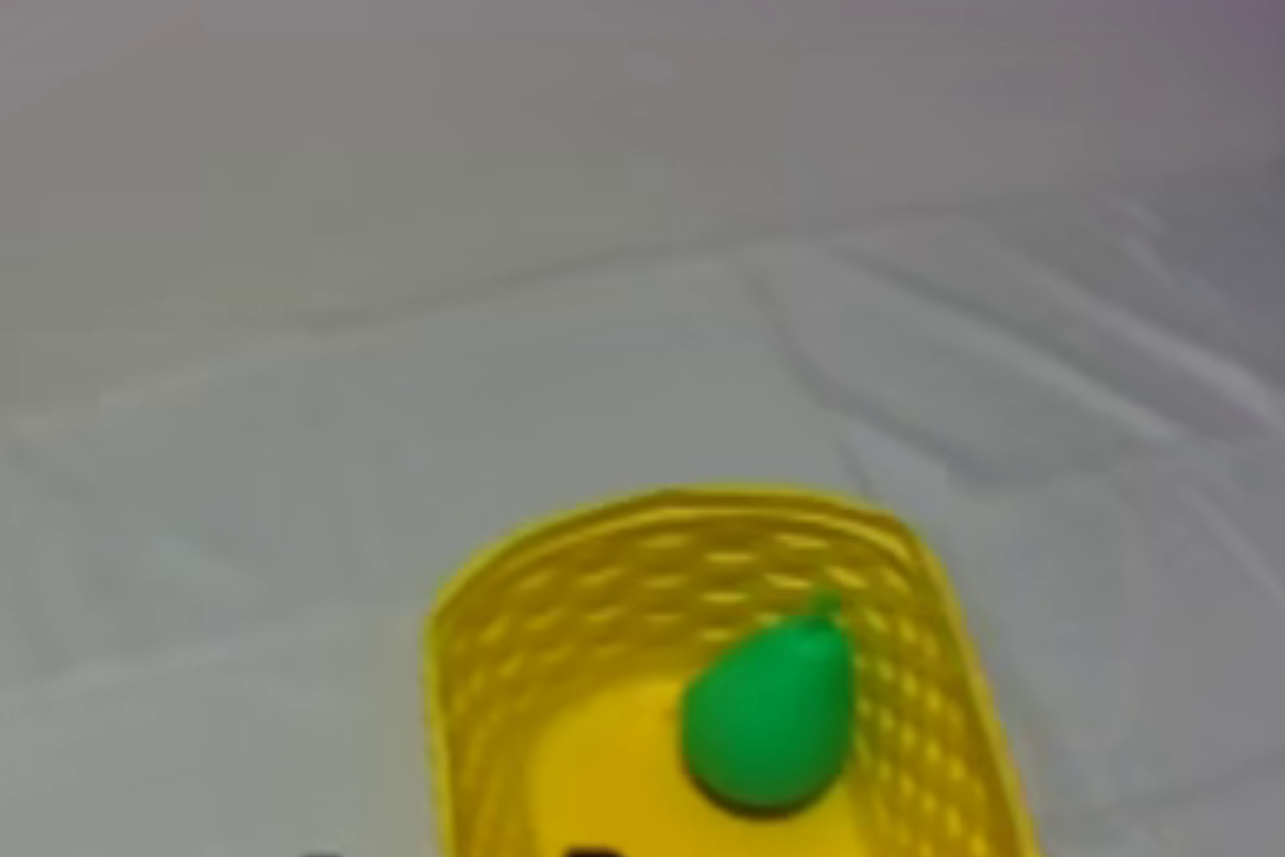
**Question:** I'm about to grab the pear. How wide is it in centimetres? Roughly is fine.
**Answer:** 6

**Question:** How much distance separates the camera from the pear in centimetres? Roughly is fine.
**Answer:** 45

